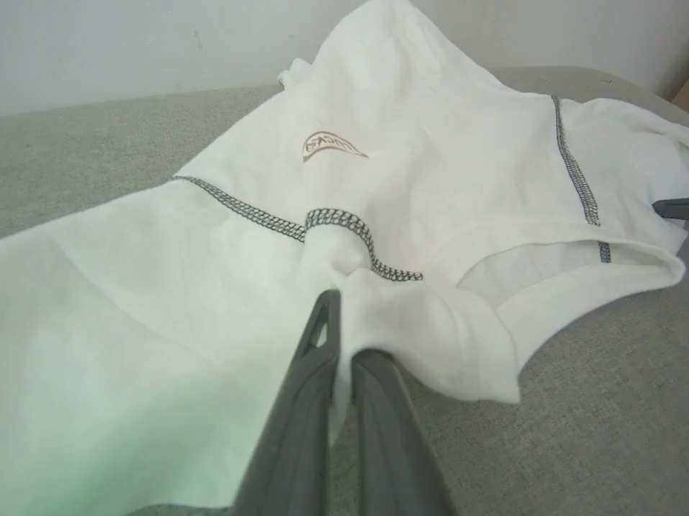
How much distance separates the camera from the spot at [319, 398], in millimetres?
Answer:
It's about 69 millimetres away.
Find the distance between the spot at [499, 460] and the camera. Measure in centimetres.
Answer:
Estimated at 12.4 centimetres.
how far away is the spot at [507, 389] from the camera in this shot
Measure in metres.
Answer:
Close to 0.108 metres.
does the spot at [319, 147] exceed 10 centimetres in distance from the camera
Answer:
Yes
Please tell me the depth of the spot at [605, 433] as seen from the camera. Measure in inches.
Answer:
5.2 inches.
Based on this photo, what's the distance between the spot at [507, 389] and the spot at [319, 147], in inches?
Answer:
5.9 inches
